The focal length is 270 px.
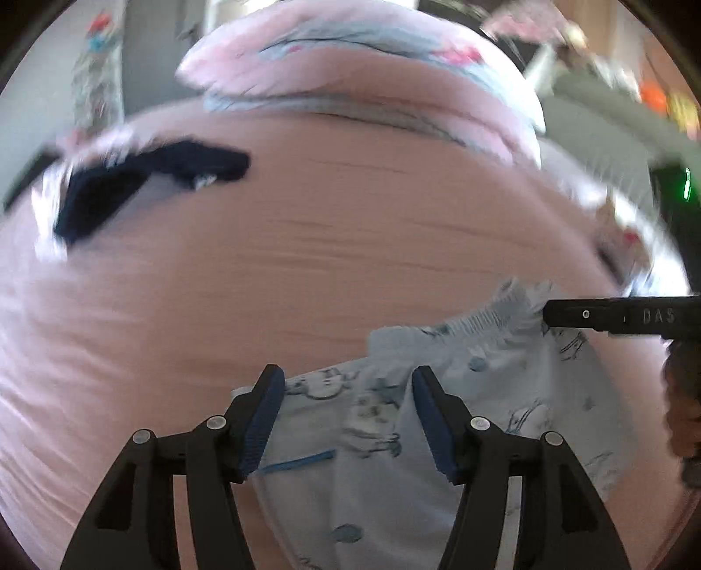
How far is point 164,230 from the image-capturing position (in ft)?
0.68

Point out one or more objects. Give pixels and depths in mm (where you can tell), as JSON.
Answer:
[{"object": "pink bed sheet", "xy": [307, 264], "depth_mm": 203}, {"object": "pink pillow", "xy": [359, 75], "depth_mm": 426}, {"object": "light blue printed garment", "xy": [504, 387]}, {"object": "dark navy garment", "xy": [109, 188]}]

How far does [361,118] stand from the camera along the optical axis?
509 mm

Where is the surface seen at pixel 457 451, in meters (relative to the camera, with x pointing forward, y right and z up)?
(0.065, 0.032, -0.044)

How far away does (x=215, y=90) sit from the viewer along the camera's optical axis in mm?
411

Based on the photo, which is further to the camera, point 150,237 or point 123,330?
point 150,237

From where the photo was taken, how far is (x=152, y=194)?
238mm

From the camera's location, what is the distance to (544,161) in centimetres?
69.7

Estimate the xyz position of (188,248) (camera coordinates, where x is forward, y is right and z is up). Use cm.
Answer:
(19.6, -13.2, 4.2)

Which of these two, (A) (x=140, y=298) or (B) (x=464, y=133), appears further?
(B) (x=464, y=133)

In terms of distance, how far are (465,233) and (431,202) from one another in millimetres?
62

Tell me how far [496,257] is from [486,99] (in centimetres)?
50.2

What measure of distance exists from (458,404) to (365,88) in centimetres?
61.2

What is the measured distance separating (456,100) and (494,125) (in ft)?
0.40

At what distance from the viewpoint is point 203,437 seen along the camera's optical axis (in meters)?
0.07

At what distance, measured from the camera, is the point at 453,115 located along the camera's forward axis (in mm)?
482

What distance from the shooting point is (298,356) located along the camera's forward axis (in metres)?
0.15

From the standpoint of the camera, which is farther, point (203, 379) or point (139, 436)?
point (203, 379)
